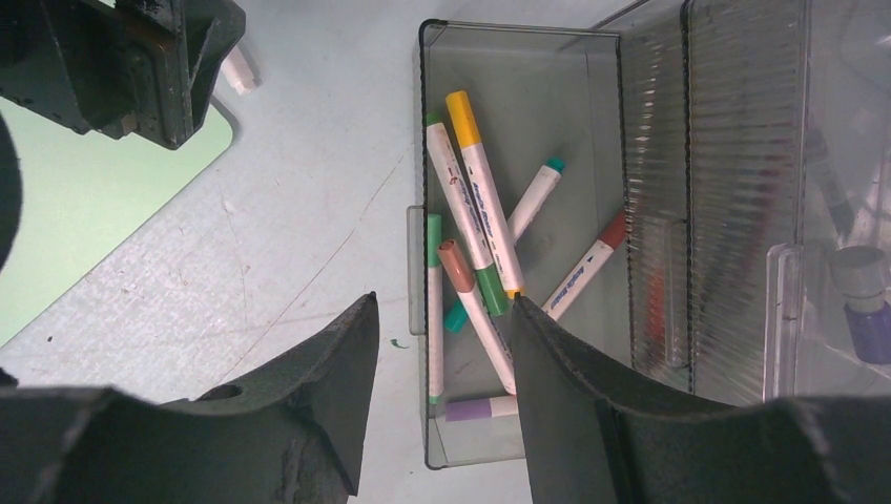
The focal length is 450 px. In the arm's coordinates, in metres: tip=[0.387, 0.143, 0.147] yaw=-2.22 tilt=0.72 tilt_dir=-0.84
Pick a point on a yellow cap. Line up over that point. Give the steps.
Yellow cap: pixel (456, 100)
Spot straight below the gripper: (410, 238)
Gap right in the image ≈ 0.025 m
Gap up in the image ≈ 0.080 m
Image right, in the arm's axes = (cos(yaw), sin(yaw)) = (cos(-2.22), sin(-2.22)) = (-0.605, -0.797)
Image up, in the arm's axes = (-sin(yaw), cos(yaw)) = (0.797, -0.605)
Move = gap right × image right + gap up × image up = 0.025 × (-0.605, -0.797) + 0.080 × (0.797, -0.605) = (0.049, -0.068) m
Target = tip + move = (0.387, 0.143) + (0.049, -0.068) = (0.436, 0.075) m
Length of the move = √(0.049² + (-0.068)²) = 0.084 m
Lined up before moving (within 0.02 m)? 0.084 ≥ 0.02, so no
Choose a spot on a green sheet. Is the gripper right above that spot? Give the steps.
Green sheet: pixel (100, 181)
Spot straight below the gripper: (410, 238)
Gap right in the image ≈ -0.170 m
Gap up in the image ≈ 0.037 m
Image right, in the arm's axes = (cos(yaw), sin(yaw)) = (cos(-2.22), sin(-2.22)) = (-0.605, -0.797)
Image up, in the arm's axes = (-sin(yaw), cos(yaw)) = (0.797, -0.605)
Move = gap right × image right + gap up × image up = -0.170 × (-0.605, -0.797) + 0.037 × (0.797, -0.605) = (0.132, 0.113) m
Target = tip + move = (0.387, 0.143) + (0.132, 0.113) = (0.519, 0.256) m
Length of the move = √(0.132² + 0.113²) = 0.174 m
Lined up (within 0.02 m)? 0.174 ≥ 0.02, so no
